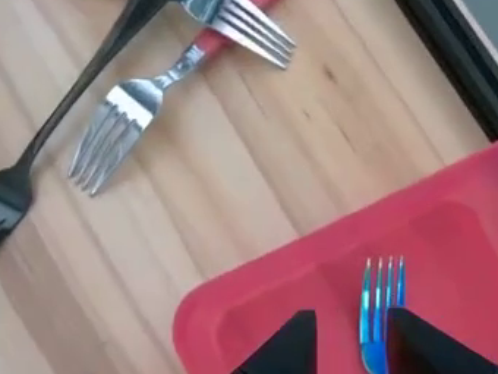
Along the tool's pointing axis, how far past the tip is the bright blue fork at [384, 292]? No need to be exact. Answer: 14 cm
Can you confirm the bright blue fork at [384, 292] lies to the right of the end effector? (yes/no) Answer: yes
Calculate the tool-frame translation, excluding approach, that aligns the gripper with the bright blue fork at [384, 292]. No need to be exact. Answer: right by 3 cm and down by 6 cm
